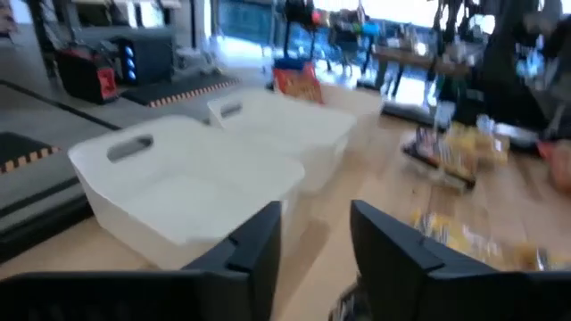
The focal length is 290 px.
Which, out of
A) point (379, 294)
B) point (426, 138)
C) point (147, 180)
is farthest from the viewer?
point (426, 138)

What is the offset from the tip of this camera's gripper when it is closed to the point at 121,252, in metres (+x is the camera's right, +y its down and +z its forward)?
(-0.166, 0.064, 0.159)

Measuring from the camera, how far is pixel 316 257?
0.964 feet

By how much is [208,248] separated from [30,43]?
16.973 ft

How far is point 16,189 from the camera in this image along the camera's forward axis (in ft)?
4.884

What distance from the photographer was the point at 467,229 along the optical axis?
0.312 metres

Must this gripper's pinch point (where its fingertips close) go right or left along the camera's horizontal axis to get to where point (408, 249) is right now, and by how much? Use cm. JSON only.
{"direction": "right", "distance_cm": 1.8}

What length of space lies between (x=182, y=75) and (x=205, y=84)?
16.27 inches

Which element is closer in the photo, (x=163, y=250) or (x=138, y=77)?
(x=163, y=250)

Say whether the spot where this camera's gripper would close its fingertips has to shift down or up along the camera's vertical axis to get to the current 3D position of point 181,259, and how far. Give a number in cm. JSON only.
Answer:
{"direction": "down", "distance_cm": 5.5}

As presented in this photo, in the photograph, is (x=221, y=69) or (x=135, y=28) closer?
(x=135, y=28)

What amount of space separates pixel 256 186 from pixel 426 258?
284mm

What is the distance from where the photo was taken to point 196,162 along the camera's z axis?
1.214 feet

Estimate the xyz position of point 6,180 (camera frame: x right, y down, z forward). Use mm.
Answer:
(-1515, 90, 1541)

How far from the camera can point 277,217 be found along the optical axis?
89 mm

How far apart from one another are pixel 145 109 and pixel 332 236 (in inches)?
105.72

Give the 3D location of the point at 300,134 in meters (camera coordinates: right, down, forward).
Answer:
(0.021, -0.051, 0.502)

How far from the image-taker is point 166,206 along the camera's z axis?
32.5 cm

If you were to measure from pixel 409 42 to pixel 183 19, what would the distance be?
3047mm

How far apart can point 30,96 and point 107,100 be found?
66.0cm

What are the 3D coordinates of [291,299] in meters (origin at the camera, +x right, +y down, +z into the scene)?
(0.003, 0.117, 0.249)

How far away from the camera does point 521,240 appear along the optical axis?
0.357 meters

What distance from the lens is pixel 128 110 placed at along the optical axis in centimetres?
254.0

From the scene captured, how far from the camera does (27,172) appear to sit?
162.1 centimetres

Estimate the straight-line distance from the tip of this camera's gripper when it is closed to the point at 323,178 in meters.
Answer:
0.291

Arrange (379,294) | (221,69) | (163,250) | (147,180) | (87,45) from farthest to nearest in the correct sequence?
(221,69) > (87,45) > (147,180) > (163,250) > (379,294)

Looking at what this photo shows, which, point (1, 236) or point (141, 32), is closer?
point (1, 236)
